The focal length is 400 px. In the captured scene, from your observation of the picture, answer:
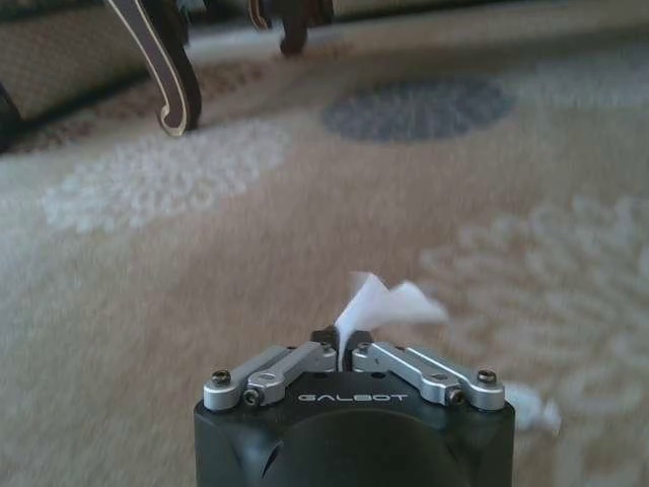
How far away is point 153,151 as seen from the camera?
80.2cm

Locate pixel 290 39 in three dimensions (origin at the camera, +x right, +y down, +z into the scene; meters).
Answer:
(-0.100, -0.710, 1.348)

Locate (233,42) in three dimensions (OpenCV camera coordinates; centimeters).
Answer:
(-39.4, -93.6, 180.3)

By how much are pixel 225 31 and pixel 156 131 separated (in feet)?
4.932

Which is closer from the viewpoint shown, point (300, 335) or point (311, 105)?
point (300, 335)

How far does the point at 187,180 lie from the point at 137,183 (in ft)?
0.316

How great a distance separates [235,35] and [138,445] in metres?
2.083

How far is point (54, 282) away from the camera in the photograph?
47.9cm

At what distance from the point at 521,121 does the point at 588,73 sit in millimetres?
266

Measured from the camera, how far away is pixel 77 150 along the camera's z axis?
2.920 ft

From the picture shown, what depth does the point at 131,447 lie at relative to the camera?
0.949 ft

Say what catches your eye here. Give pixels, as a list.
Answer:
- tissue [381, 305]

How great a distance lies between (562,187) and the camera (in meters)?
0.468

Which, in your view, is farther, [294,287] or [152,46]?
[152,46]

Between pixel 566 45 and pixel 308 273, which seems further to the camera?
pixel 566 45

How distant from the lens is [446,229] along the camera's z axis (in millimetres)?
440

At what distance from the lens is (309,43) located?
1500mm

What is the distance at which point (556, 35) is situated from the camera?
1032mm
